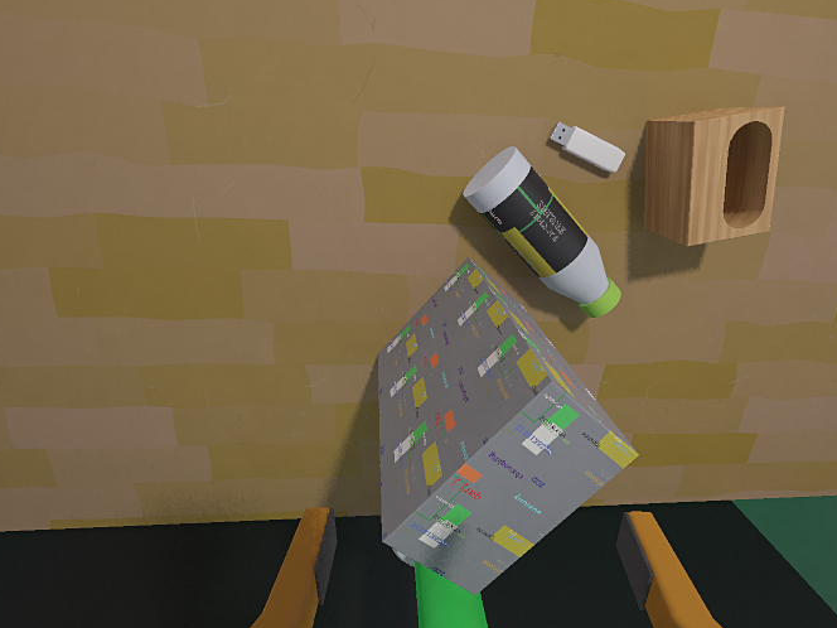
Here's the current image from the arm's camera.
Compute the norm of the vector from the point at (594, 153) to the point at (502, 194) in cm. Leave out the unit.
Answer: 8.3
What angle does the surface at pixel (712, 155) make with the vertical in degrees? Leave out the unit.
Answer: 90
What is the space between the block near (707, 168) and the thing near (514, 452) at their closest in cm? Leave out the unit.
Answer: 10.9
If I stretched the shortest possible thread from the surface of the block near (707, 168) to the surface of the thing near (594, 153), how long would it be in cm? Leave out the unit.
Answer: 1.9
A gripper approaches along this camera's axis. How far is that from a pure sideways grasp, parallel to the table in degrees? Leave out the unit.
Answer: 68
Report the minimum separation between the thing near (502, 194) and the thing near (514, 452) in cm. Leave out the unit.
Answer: 2.4
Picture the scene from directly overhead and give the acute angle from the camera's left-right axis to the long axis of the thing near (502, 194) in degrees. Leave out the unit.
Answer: 45
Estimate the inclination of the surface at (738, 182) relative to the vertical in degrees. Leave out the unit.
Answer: 0
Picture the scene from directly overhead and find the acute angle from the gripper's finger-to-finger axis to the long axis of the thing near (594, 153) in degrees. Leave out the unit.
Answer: 23
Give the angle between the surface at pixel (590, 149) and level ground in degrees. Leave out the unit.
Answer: 0
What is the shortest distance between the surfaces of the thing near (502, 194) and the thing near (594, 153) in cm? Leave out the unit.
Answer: 2.6
